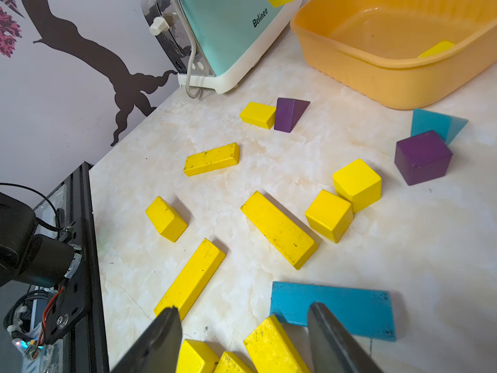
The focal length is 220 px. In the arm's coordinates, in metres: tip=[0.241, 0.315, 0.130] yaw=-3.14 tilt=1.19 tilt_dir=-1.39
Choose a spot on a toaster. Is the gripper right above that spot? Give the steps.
Toaster: at (226, 38)
Spot straight below the gripper: (301, 349)
Offset right in the picture ~ -0.044 m
Offset up in the picture ~ 0.407 m
Picture right, in the arm's axes = (cos(yaw), sin(yaw)) = (cos(-3.14), sin(-3.14)) = (-1.000, -0.002)
Picture up, in the arm's axes = (-sin(yaw), cos(yaw)) = (0.002, -1.000)
Move = offset right * picture right + offset up * picture up = -0.044 * (-1.000, -0.002) + 0.407 * (0.002, -1.000) = (0.045, -0.407) m
New position = tip + move = (0.241, 0.315) + (0.045, -0.407) = (0.286, -0.092) m
Length of the move = sqrt(0.045**2 + (-0.407)**2) = 0.409 m
Lined up (within 0.02 m)? 0.409 >= 0.02, so no
